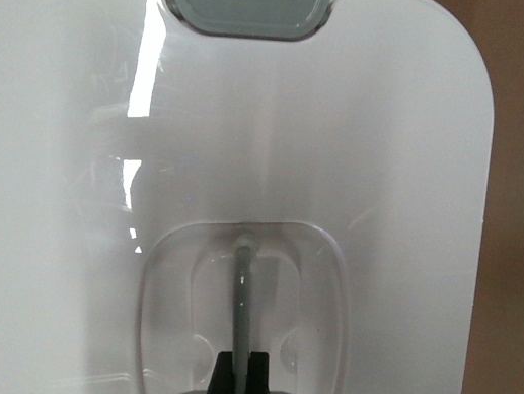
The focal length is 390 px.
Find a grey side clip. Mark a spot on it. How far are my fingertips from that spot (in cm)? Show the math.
Where the fingertips would meet: pixel (242, 376), depth: about 16.4 cm
Grey side clip: pixel (265, 9), depth: about 16.0 cm
Forward = object depth - fingertip depth = 16.0 - 16.4 = -0.4 cm
Right of the fingertips: about 1.0 cm
Down from the fingertips: about -15.1 cm
Total distance = sqrt(forward^2 + right^2 + down^2) = sqrt((-0.4)^2 + 1.0^2 + (-15.1)^2) = 15.1 cm
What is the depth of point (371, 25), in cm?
16.4
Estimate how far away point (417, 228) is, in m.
0.190
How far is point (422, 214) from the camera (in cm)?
18.8
